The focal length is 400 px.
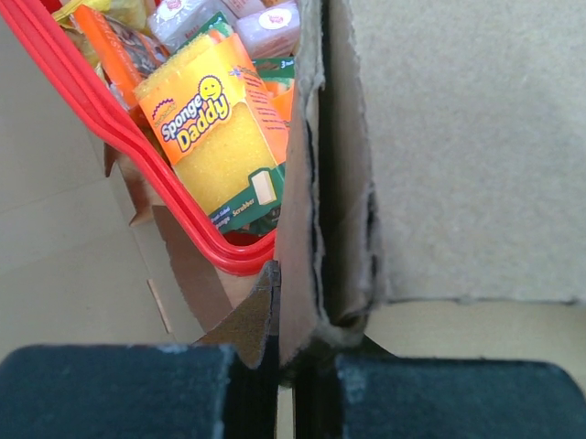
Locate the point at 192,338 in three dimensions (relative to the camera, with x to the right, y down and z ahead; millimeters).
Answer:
(-103, 122, 403)

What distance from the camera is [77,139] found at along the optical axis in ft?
1.433

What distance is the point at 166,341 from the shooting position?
0.397m

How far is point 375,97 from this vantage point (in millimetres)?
63

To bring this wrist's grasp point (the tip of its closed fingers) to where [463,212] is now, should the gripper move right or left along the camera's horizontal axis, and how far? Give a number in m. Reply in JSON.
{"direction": "right", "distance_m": 0.027}

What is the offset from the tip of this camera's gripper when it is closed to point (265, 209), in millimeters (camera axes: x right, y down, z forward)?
(-17, -26, 126)

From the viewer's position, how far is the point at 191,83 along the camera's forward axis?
269 mm

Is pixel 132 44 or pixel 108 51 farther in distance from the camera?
pixel 132 44

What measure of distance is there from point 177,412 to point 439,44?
0.222ft

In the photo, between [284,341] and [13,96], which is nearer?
[284,341]

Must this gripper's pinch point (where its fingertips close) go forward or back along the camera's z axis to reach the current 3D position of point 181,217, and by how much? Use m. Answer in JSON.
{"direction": "forward", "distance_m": 0.051}

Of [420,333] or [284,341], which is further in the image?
[420,333]

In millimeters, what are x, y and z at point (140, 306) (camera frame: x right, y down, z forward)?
(-156, 90, 402)

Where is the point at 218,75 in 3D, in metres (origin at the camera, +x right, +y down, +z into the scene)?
(-0.050, -0.096, 0.264)

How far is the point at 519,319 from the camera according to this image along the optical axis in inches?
9.40

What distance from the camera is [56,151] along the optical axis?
42.9cm

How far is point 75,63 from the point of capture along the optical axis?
0.210m

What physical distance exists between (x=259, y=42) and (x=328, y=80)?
34.3 cm

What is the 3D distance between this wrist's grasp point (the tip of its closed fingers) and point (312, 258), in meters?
0.084

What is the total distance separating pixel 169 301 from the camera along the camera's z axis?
16.11 inches

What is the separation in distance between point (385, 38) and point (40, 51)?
0.207m

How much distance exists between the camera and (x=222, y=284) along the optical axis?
0.424 metres

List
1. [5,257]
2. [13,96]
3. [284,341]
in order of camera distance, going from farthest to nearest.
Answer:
[13,96] > [5,257] > [284,341]

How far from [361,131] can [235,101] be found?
0.219 m

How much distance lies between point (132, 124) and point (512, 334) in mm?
252

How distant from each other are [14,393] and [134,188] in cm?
43.5

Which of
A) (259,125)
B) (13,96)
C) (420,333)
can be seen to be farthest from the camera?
(13,96)
